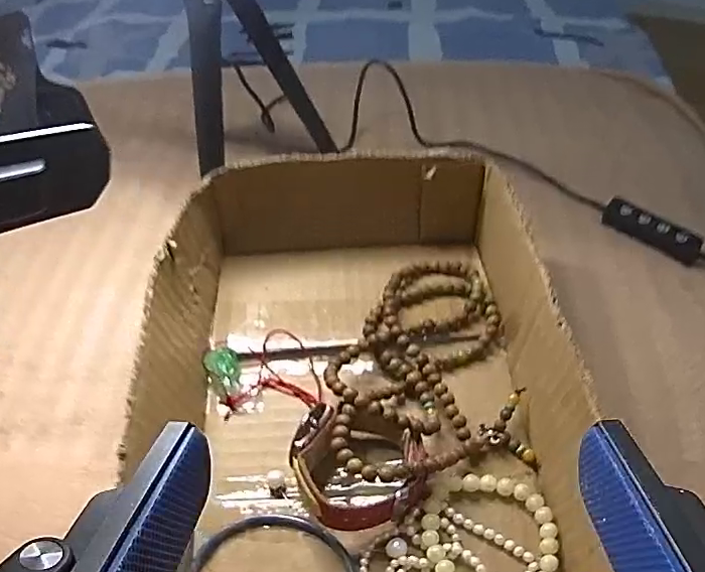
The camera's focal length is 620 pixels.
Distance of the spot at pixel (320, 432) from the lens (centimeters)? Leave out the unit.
25.8
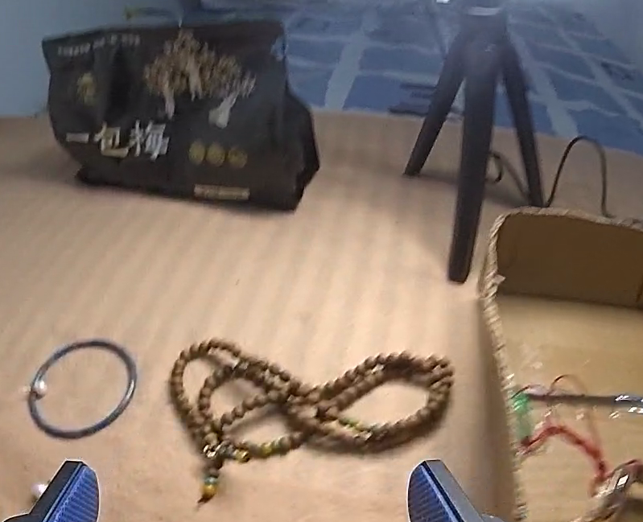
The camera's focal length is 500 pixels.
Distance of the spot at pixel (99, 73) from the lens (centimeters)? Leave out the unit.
36.5
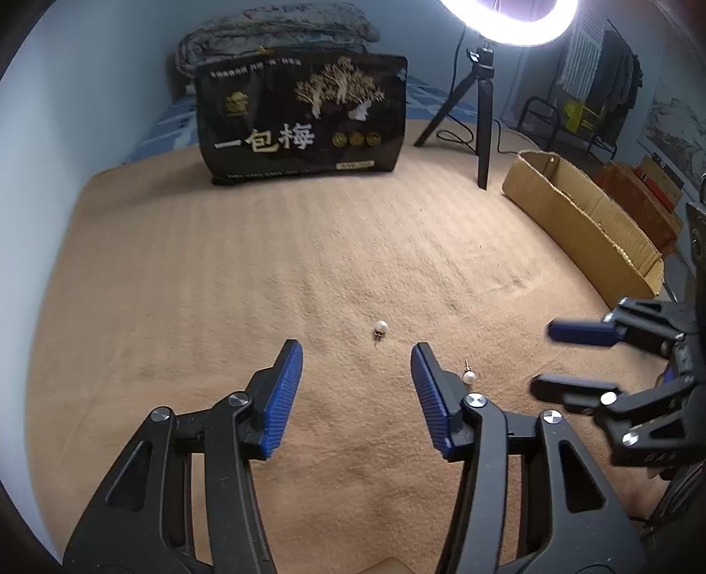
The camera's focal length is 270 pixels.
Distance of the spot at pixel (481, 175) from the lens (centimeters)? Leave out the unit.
33.3
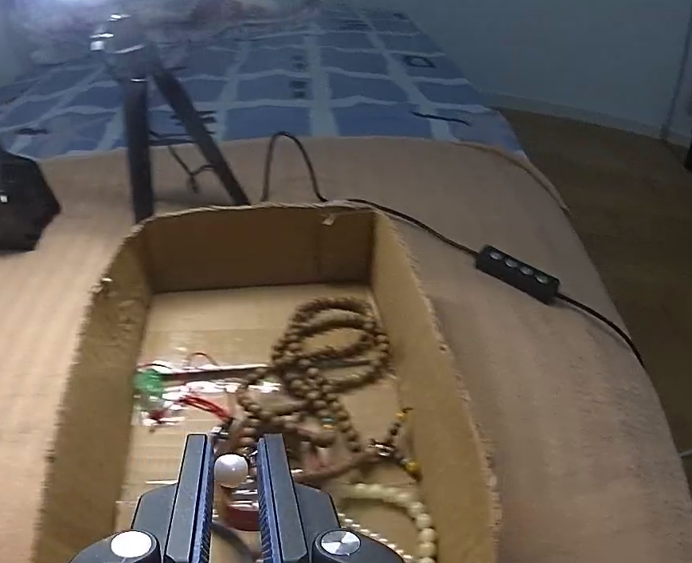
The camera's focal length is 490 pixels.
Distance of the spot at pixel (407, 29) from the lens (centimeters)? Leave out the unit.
111.3
